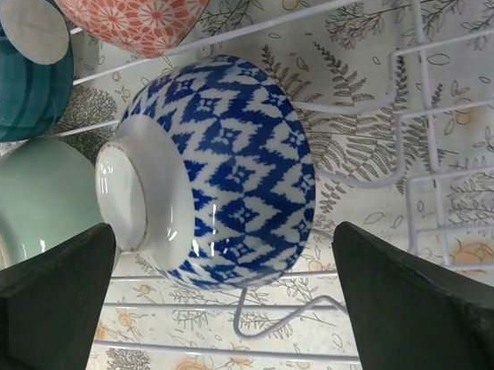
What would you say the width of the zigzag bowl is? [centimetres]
Something like 9.6 centimeters.
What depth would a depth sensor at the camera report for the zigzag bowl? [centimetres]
Depth: 14.1 centimeters.
